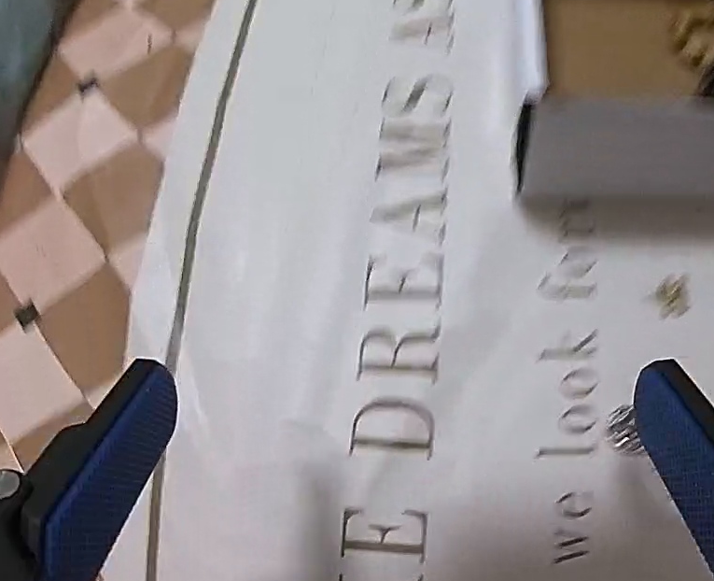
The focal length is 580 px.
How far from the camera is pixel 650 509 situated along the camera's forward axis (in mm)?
169

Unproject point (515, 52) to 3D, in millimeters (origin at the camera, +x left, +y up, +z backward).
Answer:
(-68, 102, -226)

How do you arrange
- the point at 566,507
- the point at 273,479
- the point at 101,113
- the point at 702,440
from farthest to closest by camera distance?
the point at 101,113 > the point at 273,479 > the point at 566,507 > the point at 702,440

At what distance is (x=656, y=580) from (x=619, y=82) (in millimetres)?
197

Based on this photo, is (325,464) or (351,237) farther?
(351,237)

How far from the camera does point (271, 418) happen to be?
7.99 inches

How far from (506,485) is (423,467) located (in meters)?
0.029

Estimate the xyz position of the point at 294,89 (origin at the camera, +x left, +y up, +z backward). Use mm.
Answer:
(28, 88, -240)

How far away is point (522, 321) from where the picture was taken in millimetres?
196

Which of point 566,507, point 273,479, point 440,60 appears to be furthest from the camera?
point 440,60

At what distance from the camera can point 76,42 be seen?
0.914 ft

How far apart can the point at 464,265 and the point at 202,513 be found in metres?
0.134

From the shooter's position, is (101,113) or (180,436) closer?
(180,436)

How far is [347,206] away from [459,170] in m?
0.046

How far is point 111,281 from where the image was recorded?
0.755 feet

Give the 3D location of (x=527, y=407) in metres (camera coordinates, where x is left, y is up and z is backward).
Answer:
(-0.057, -0.041, -0.188)

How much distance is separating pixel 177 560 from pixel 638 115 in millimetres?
217

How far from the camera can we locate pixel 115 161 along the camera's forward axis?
9.76 inches

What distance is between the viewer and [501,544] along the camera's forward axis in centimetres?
17.7

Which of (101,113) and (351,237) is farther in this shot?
(101,113)

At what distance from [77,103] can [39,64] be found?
50 mm

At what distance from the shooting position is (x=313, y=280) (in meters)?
0.215

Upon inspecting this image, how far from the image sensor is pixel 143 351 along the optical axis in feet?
0.720
